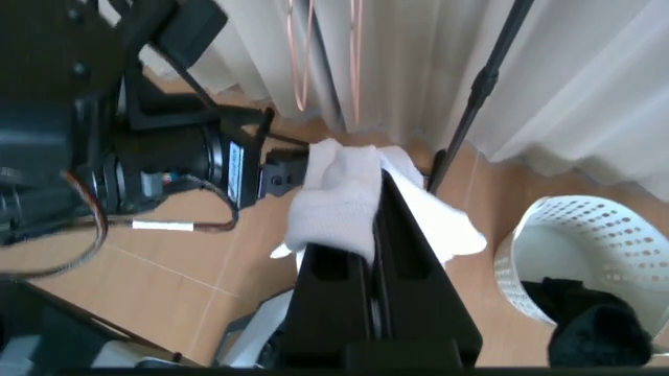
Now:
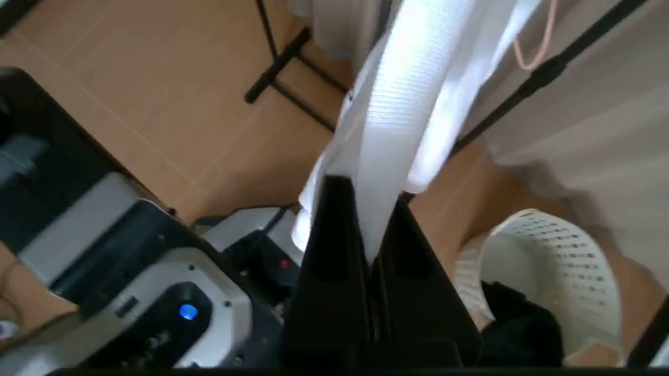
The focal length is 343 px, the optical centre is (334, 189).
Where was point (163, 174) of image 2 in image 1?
[184, 291]
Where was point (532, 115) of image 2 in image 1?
[503, 107]
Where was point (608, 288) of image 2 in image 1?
[662, 247]
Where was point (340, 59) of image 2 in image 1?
[309, 119]
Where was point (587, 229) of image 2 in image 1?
[611, 191]
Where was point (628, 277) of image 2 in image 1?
out of view
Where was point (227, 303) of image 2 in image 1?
out of view
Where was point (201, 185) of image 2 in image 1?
[222, 288]
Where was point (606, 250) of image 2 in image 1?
[640, 206]
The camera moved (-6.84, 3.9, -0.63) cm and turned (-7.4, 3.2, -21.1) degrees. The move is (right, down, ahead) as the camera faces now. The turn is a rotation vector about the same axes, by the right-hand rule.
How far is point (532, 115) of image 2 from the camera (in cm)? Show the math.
In image 1: (503, 107)
Lens distortion: small
Without the rotation = (503, 107) rotated by (7.4, -3.2, 21.1) degrees = (510, 127)
Disparity in x = 510 - 532 = -22 px
Pixels from centre = 510 - 334 = 176 px
Depth = (focal length × move right - pixels from centre × move ahead) / disparity = (343 × (-6.84) - 176 × (-0.63)) / (-22) = (-2346.12 - (-110.88)) / (-22) = -2235.24 / (-22) = 101.6 cm
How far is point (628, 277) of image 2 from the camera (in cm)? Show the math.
In image 1: out of view, so can't triangulate
Estimated depth ≈ 128.1 cm
